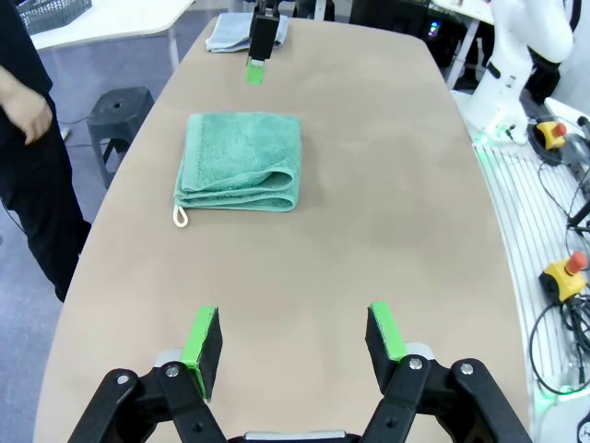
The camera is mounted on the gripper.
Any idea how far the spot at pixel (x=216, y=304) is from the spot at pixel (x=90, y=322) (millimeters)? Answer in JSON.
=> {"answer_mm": 159}
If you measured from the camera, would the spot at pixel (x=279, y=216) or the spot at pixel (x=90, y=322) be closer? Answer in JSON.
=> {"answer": "spot at pixel (x=90, y=322)"}
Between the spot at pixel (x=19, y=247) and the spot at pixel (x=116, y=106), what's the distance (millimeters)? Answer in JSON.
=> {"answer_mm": 903}
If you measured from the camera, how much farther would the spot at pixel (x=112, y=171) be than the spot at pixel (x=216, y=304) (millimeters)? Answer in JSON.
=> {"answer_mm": 1145}
